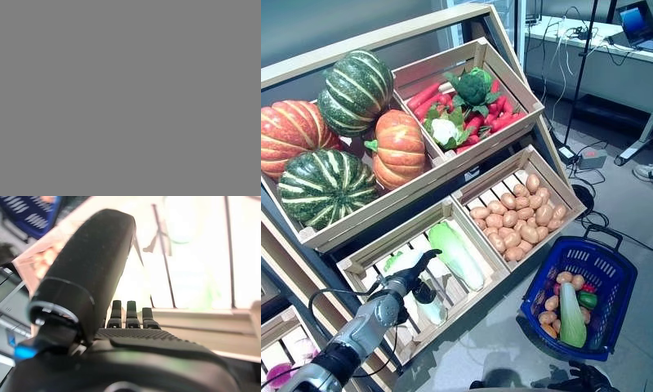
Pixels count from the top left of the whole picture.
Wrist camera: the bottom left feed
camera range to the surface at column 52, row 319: 55mm
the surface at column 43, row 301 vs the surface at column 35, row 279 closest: The surface at column 43, row 301
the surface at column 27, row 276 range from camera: 624mm
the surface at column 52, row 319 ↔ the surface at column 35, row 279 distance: 731mm
